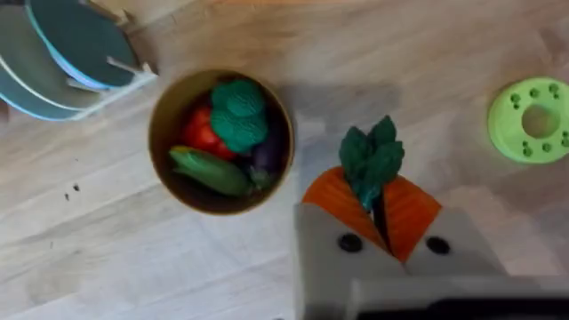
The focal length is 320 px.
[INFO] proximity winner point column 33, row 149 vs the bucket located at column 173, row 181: The bucket located at column 173, row 181.
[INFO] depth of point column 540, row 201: 36 centimetres.
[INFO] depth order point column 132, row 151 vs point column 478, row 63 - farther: Point column 132, row 151.
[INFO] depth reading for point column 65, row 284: 44 centimetres.
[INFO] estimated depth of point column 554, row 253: 36 centimetres.
